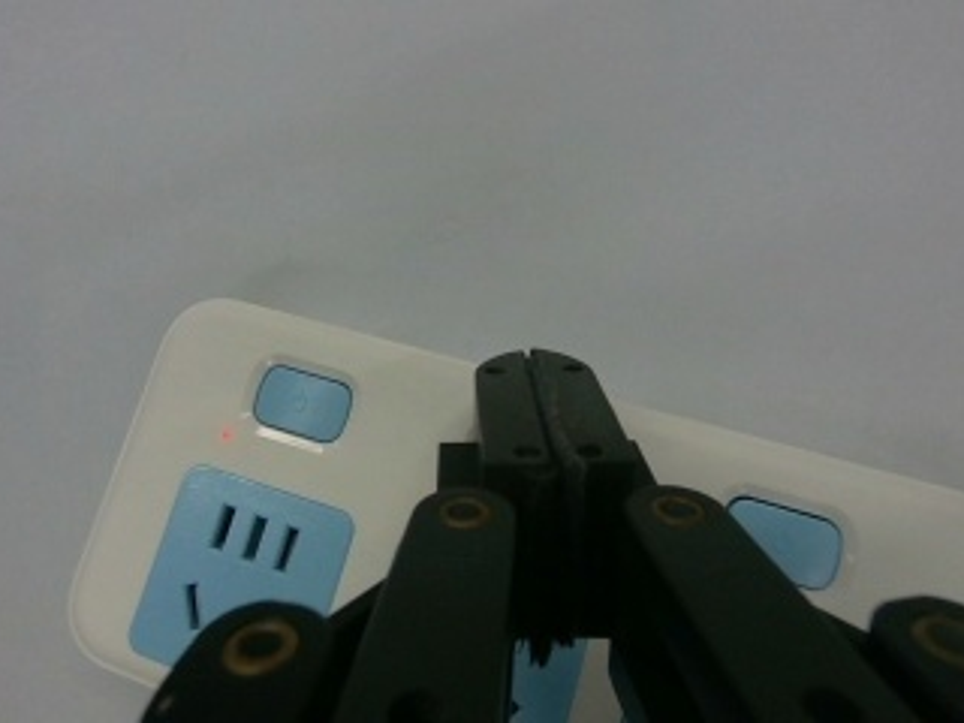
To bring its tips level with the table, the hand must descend 1.2 in.
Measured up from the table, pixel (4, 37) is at 0.0 in.
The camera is 5.6 in above the table.
